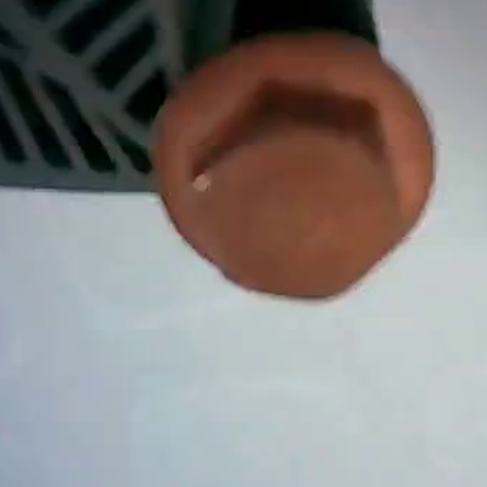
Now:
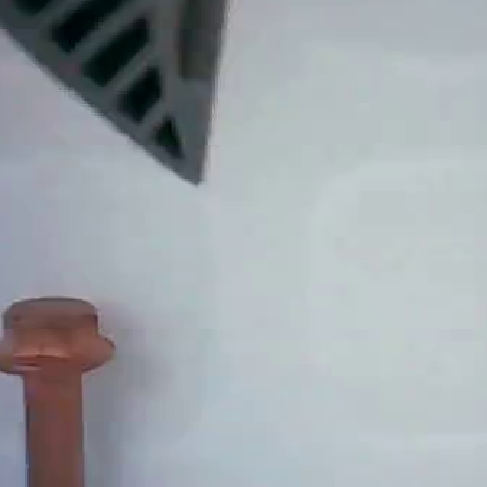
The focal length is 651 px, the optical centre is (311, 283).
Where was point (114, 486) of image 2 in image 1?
out of view
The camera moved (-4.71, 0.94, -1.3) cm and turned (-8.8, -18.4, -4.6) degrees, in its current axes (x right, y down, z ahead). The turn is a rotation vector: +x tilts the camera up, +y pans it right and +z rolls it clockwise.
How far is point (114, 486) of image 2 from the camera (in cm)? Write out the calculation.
Match in image 1: out of view, so can't triangulate
Estimated depth ≈ 24.2 cm
